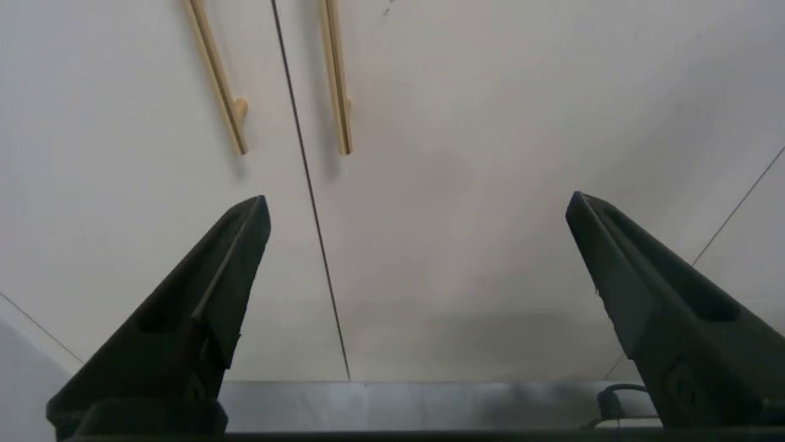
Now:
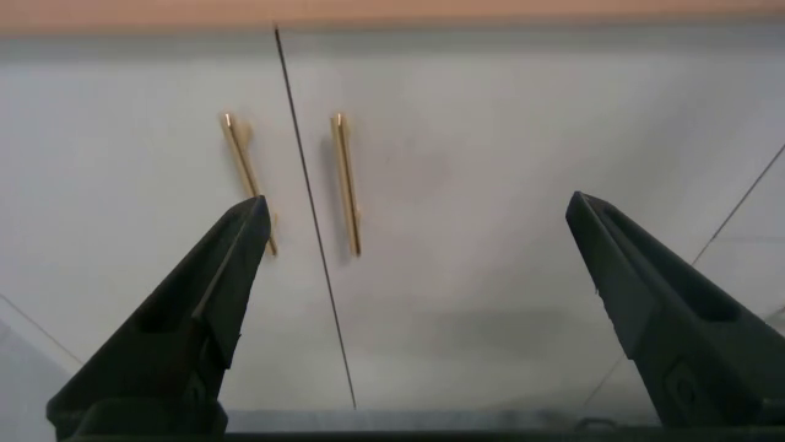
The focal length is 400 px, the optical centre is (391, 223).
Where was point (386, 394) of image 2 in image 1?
[386, 360]
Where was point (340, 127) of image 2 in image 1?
out of view
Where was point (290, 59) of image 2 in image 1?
out of view
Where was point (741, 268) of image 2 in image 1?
out of view
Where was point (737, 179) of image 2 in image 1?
out of view
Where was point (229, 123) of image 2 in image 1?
out of view
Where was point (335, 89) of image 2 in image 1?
out of view
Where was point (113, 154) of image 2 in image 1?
out of view
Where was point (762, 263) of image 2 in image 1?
out of view
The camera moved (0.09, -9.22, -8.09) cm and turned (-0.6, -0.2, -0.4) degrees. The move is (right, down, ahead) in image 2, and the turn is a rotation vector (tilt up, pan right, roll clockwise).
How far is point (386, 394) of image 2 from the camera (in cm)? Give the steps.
In image 1: (386, 360)
Lens distortion: small
With the camera's turn undone = (386, 360) rotated by (0.6, 0.2, 0.4) degrees = (386, 355)
Shift in y = 355 - 394 = -39 px
Pixels from centre = 355 - 223 = 132 px
Depth = (focal length * move down - pixels from centre * move ahead) / shift = (400 * (-9.22) - 132 * (-8.09)) / (-39) = (-3688 - (-1067.88)) / (-39) = -2620.12 / (-39) = 67.2 cm
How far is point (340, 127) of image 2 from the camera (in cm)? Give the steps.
In image 1: out of view, so can't triangulate
Depth by eye: about 28.0 cm
